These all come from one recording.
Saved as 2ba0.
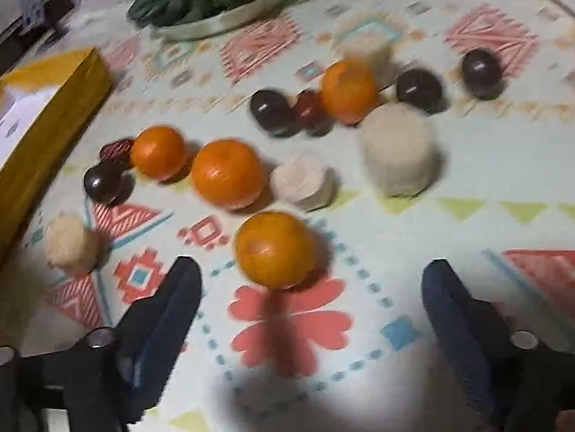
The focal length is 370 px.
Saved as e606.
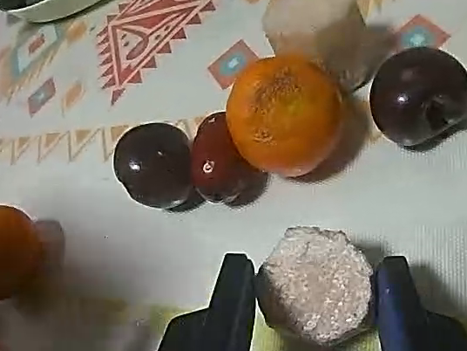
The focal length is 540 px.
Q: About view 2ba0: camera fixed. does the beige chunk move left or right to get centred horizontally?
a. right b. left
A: a.
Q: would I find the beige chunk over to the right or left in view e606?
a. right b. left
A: a.
